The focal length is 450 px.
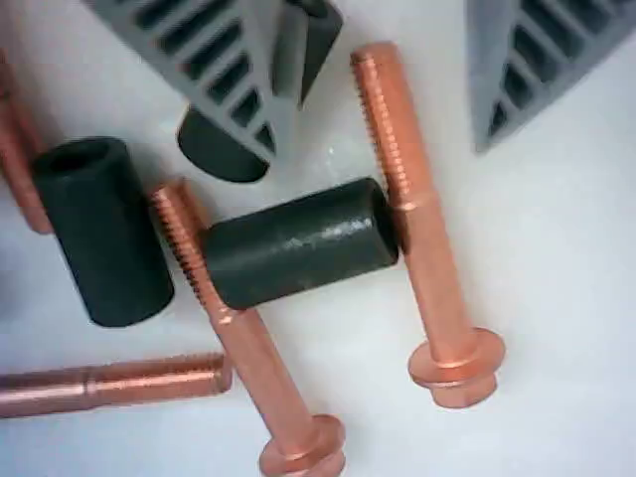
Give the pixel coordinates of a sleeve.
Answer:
[299,243]

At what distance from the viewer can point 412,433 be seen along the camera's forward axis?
153 mm

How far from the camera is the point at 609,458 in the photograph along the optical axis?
158 mm

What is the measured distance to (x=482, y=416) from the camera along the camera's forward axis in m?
0.155

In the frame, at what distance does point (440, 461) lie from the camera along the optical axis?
0.499 feet
